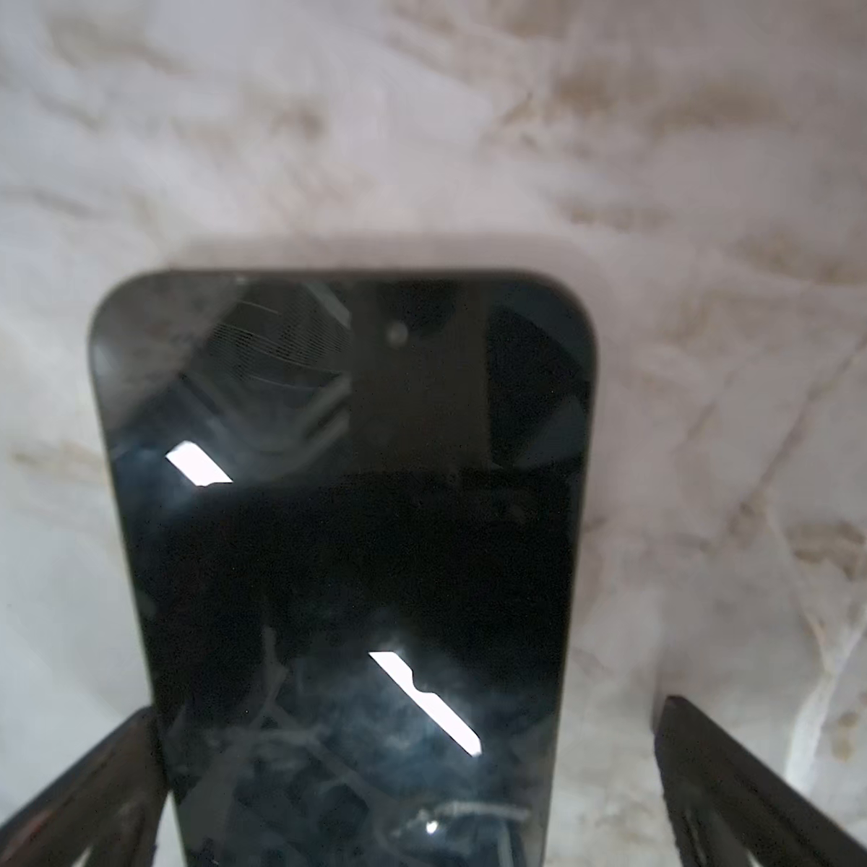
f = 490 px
Query: What's the offset between my fingertips and the black phone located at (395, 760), per axis of my own frame?
Result: 0.3 centimetres left / 0.0 centimetres down / 0.6 centimetres back
